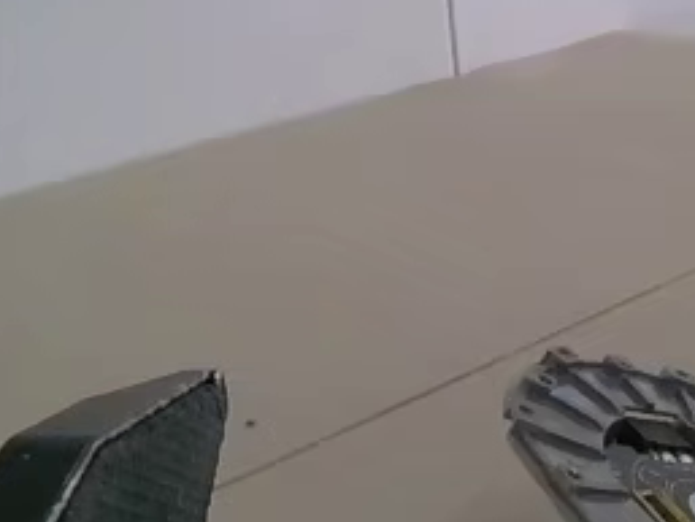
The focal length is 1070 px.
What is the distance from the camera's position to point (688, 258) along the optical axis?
0.425 meters

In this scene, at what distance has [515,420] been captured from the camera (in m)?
0.186

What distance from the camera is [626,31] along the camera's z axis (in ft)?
2.913

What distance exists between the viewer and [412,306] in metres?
0.417

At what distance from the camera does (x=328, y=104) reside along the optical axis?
29.98 inches

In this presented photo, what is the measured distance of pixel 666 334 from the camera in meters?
0.363

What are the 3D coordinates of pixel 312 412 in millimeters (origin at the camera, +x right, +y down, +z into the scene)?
(-11, 50, 348)

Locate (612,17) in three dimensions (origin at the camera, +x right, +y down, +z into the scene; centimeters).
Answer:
(22.4, -20.6, 87.9)

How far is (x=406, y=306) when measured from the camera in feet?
1.369

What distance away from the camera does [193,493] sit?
0.317ft

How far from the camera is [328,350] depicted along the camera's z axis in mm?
390

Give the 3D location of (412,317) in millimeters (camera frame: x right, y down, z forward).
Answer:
(26, 22, 406)
